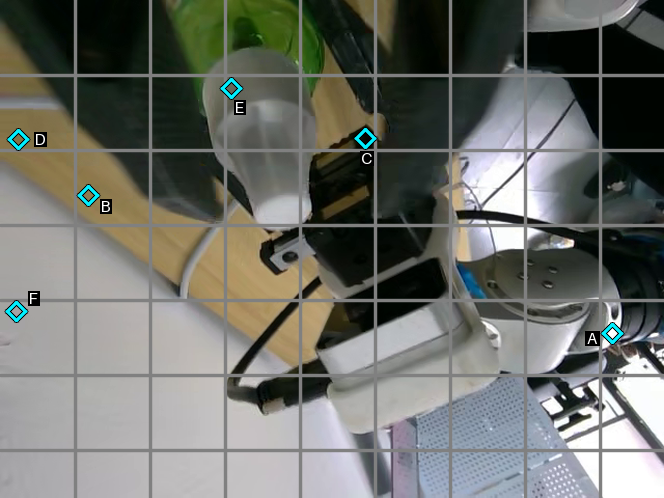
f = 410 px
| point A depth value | 223mm |
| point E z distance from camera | 96mm |
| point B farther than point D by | 39mm |
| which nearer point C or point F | point C |
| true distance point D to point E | 217mm |
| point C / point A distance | 182mm |
